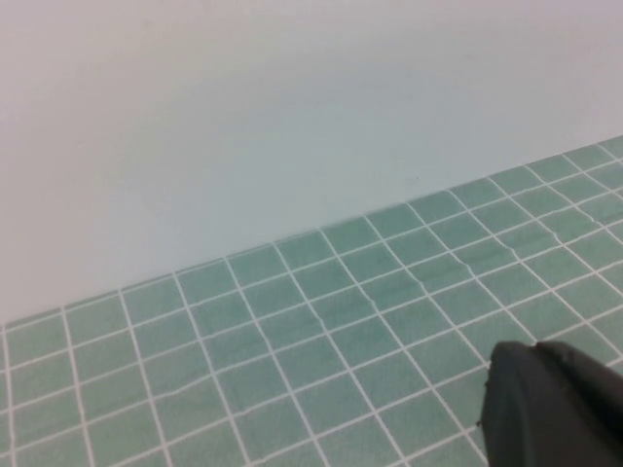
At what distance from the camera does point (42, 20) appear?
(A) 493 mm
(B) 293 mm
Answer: B
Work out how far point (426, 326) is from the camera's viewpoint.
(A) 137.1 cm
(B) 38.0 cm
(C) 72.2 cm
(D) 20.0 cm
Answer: B
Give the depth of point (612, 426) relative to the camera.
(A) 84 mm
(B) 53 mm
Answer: A
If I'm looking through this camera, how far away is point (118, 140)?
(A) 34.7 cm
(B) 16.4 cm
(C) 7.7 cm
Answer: A
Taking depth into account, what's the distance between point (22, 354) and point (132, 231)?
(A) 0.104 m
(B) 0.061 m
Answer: A
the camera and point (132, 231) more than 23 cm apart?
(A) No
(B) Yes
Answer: B
